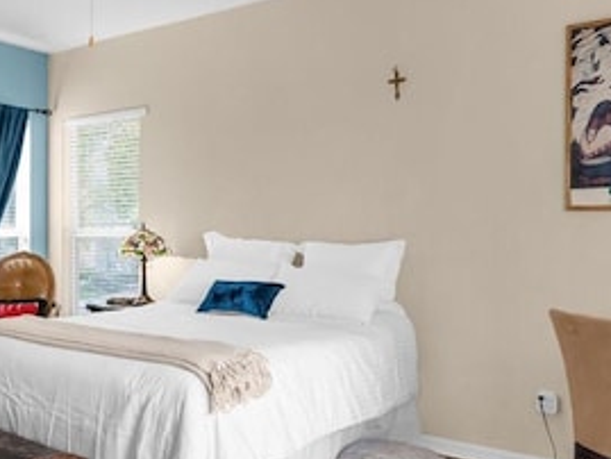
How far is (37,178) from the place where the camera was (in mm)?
5765

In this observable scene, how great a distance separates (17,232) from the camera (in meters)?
5.62

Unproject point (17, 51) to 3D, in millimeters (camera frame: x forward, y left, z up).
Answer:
(5540, 2412, 1500)

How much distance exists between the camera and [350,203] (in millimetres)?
4544

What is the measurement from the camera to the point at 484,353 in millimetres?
4148

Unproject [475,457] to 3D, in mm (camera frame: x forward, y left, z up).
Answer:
(4172, -896, -1261)

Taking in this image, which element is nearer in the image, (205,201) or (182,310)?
(182,310)

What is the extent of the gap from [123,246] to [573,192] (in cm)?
288

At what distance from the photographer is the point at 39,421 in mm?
2867

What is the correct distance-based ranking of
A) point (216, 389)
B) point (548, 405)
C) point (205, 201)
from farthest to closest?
point (205, 201) → point (548, 405) → point (216, 389)

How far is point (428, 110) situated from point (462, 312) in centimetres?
117

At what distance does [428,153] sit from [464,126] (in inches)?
9.7

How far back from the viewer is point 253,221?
490cm

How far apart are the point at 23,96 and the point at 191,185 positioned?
5.80 feet

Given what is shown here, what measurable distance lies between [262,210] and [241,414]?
229cm

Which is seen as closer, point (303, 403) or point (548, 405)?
point (303, 403)

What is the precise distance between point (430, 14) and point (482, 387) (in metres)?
2.12

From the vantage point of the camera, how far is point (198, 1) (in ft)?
15.6

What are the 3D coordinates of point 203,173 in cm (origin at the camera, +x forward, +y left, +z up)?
(512, 77, 41)

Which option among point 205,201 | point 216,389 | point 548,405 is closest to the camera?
point 216,389

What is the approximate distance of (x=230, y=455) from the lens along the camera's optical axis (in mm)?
2626

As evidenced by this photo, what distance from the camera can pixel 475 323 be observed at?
4.17 metres
